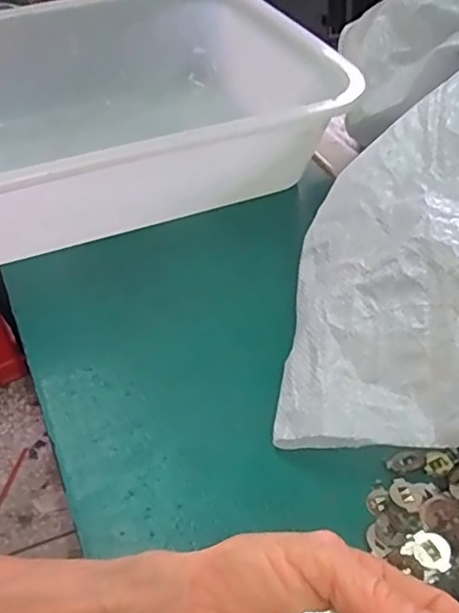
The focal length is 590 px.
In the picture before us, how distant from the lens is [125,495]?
1.038 ft

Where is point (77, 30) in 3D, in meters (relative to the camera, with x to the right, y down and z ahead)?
(-0.152, -0.268, 0.593)

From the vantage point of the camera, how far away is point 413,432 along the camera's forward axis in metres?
0.31

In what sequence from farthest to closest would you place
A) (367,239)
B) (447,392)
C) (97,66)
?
(97,66), (367,239), (447,392)

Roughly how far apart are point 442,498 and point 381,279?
122mm

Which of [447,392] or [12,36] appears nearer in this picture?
[447,392]

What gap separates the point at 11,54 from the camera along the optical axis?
1.866 ft

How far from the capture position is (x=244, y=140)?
1.424ft

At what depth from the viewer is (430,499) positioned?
1.032 feet

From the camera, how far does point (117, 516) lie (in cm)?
30.8

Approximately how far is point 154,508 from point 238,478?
0.05 metres

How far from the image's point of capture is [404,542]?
29.6 centimetres

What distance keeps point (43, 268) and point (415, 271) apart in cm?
27.5

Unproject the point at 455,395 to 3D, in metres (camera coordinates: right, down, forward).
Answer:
(0.114, 0.047, 0.306)

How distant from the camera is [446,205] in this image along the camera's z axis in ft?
1.13

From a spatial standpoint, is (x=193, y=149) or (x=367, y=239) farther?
(x=193, y=149)

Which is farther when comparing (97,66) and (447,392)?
(97,66)

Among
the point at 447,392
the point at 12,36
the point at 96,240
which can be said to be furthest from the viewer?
the point at 12,36

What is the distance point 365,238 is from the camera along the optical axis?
36.9cm

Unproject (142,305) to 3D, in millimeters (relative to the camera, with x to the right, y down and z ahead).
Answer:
(-65, 1, 433)

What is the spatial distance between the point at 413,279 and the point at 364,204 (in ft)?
0.24

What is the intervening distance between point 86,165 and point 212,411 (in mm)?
179

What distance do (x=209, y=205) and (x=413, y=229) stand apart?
8.02 inches
